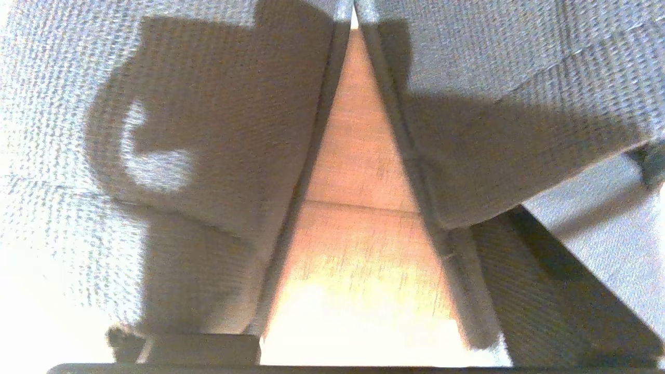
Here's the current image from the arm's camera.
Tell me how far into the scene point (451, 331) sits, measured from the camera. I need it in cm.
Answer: 13.7 cm
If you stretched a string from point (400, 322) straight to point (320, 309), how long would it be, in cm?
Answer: 3.3 cm
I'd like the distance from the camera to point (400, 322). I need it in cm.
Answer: 13.6 cm
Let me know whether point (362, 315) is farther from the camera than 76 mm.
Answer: yes
